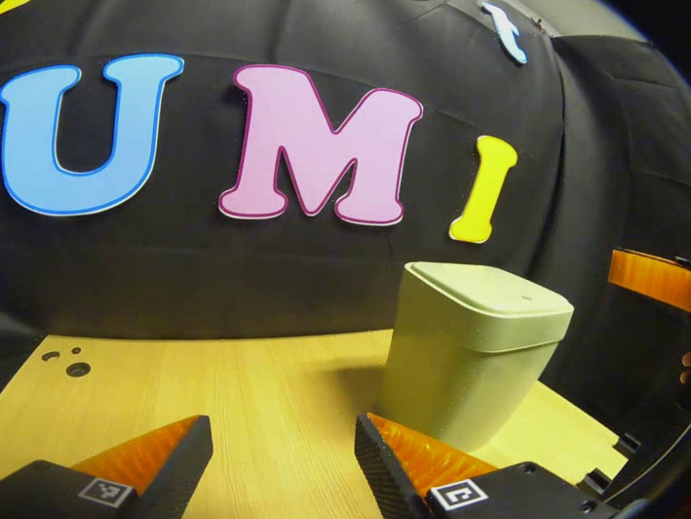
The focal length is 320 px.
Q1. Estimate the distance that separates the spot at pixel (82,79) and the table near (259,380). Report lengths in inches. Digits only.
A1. 26.2

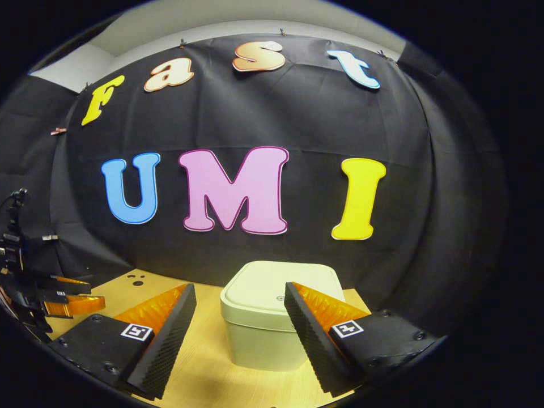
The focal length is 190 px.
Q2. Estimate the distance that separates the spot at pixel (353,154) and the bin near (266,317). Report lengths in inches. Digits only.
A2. 20.4

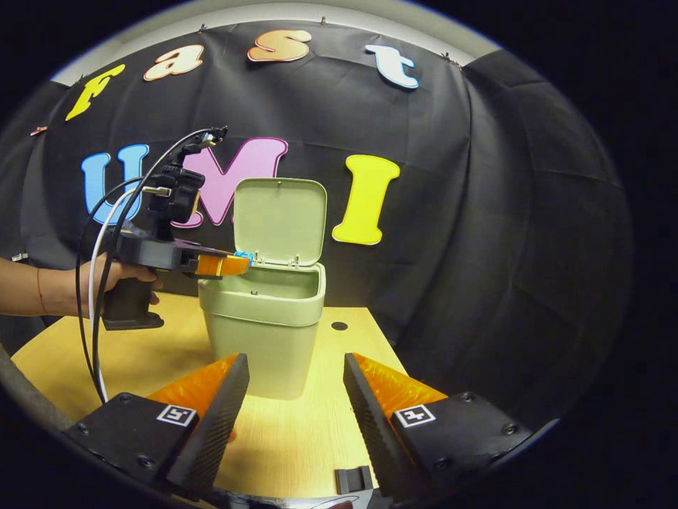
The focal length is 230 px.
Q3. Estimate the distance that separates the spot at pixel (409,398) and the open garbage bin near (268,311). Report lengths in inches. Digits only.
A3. 8.8

